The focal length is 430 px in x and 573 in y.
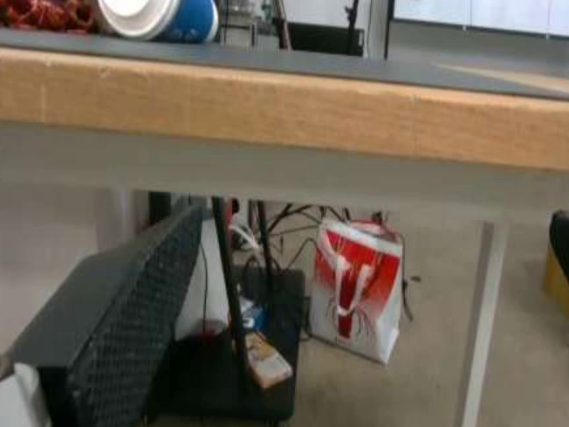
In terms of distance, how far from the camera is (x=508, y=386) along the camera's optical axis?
1289mm

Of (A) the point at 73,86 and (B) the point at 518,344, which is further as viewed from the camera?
(B) the point at 518,344

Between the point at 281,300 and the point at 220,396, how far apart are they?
0.431 meters

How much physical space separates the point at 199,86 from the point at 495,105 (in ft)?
0.397

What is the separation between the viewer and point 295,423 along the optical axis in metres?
1.160

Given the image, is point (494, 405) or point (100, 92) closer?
point (100, 92)

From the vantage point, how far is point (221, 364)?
121.9 centimetres

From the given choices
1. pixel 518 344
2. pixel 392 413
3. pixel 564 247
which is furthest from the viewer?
pixel 518 344

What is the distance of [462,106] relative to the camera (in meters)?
0.165

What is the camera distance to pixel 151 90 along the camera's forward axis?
180 millimetres

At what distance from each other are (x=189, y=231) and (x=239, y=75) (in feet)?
0.277

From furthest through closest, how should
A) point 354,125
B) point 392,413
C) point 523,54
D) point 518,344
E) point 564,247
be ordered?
point 523,54, point 518,344, point 392,413, point 354,125, point 564,247

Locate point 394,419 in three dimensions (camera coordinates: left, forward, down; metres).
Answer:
(-0.309, 1.178, 0.438)

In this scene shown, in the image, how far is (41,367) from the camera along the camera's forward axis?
66mm

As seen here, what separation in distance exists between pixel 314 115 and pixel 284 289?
1425 millimetres

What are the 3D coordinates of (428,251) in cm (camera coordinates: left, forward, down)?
(-75.7, 217.3, 15.1)

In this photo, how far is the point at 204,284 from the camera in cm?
122.0

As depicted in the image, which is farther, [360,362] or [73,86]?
[360,362]

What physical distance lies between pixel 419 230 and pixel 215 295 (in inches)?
59.98

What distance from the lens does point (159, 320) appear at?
9.1 cm

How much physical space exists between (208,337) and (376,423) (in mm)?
530

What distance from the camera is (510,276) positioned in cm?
195.7

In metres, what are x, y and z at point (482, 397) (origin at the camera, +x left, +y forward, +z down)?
(-0.608, 1.250, 0.428)
